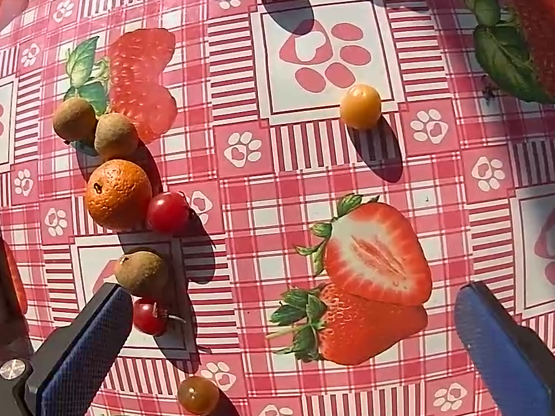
The real-world width of the single yellow fruit at (360, 107) is close to 2 centimetres.
Relative to the camera, the single yellow fruit at (360, 107) sits at a depth of 18 centimetres.
Looking through the camera, the olive-brown fruit at (197, 395) is about 17 centimetres away.
